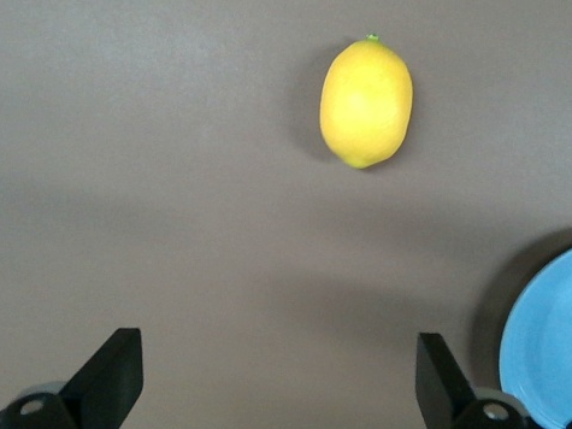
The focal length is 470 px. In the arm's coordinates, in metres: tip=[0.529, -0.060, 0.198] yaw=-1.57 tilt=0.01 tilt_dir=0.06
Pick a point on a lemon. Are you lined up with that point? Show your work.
Lemon: pixel (366, 106)
Going straight down, the gripper lands at: (297, 238)
Gap right in the picture: about 0.048 m
Gap up in the picture: about 0.097 m
Picture right, in the arm's axes = (cos(yaw), sin(yaw)) = (cos(-1.57), sin(-1.57)) = (0.001, -1.000)
Picture up, in the arm's axes = (-sin(yaw), cos(yaw)) = (1.000, 0.001)
Move = gap right * picture right + gap up * picture up = 0.048 * (0.001, -1.000) + 0.097 * (1.000, 0.001) = (0.097, -0.048) m
New position = tip + move = (0.529, -0.060) + (0.097, -0.048) = (0.626, -0.108) m
Distance to move = sqrt(0.097^2 + (-0.048)^2) = 0.108 m
Lined up (within 0.02 m)? 0.108 >= 0.02, so no
